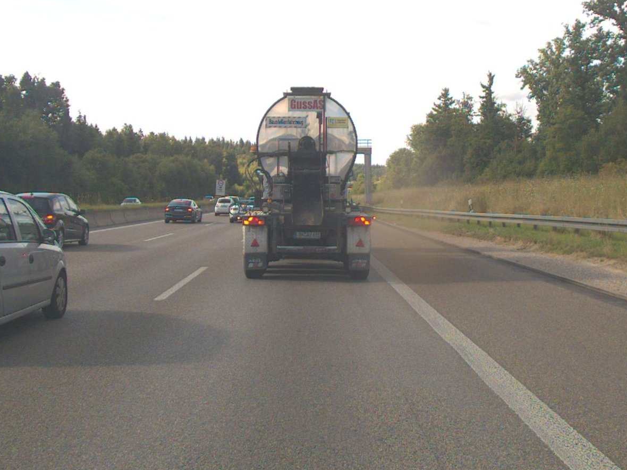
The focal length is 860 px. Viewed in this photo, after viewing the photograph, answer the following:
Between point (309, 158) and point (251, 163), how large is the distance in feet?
3.76

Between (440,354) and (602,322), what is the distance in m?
3.28

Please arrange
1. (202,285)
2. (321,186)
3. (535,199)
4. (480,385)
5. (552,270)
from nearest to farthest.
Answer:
1. (480,385)
2. (202,285)
3. (321,186)
4. (552,270)
5. (535,199)

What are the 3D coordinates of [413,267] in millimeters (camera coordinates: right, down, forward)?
(2219, 697, 19110)

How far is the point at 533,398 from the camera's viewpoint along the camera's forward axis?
6.63m

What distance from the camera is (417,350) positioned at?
877cm

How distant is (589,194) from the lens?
35.9m

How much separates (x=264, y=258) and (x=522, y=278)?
5.07 m

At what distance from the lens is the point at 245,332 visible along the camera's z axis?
9926mm

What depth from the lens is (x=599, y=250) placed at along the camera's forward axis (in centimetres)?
2081

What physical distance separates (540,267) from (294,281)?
245 inches

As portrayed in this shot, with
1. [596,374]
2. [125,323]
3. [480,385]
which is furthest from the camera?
[125,323]

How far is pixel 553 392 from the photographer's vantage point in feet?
22.6

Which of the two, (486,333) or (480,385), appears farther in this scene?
(486,333)

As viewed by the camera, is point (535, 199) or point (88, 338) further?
point (535, 199)

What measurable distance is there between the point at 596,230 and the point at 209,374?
18.4 meters

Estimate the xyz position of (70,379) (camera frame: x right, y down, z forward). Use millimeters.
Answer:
(-2041, 1158, 7272)

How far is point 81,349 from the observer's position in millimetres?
8665

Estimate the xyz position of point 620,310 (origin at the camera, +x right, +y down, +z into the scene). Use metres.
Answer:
(4.25, 1.00, 11.92)

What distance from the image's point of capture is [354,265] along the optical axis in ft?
52.4

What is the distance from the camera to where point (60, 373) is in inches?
295

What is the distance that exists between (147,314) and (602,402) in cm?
654

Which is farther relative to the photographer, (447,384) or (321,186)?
(321,186)
